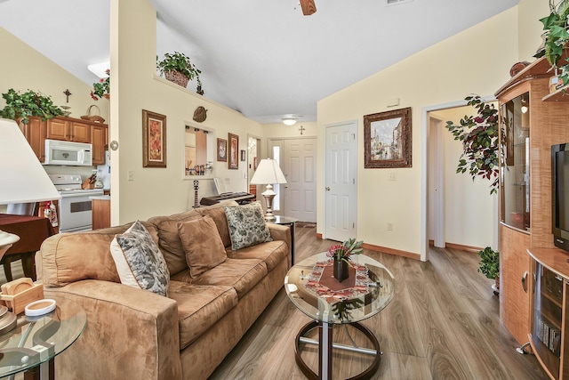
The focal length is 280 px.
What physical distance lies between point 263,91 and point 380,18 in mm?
2362

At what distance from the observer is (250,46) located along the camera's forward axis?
382cm

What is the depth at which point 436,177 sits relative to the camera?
438cm

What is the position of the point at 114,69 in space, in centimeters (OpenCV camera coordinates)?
(-173, -122, 288)

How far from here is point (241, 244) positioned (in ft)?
8.75

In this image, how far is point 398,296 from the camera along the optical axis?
2.70 metres

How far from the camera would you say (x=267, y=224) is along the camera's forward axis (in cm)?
310

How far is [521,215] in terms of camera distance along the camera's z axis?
6.29 ft

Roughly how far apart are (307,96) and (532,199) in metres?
3.89

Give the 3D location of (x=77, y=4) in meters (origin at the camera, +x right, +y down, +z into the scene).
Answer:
(-2.40, -2.15, 3.30)

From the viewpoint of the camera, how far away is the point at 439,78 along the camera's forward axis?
3605 mm

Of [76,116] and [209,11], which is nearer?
[209,11]

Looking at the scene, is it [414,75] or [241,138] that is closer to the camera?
[414,75]

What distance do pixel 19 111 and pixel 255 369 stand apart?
201 inches

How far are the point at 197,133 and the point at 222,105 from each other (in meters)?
0.76

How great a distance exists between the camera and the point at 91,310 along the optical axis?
1.33m

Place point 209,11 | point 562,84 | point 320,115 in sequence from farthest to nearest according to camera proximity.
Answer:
1. point 320,115
2. point 209,11
3. point 562,84

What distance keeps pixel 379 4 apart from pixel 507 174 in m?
2.07

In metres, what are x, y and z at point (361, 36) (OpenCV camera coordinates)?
(0.93, -1.85, 3.43)

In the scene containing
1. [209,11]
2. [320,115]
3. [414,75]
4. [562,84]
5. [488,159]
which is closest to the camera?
[562,84]

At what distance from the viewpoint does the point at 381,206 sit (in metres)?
4.26

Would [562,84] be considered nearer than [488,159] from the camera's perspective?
Yes

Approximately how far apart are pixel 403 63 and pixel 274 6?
1.97 m
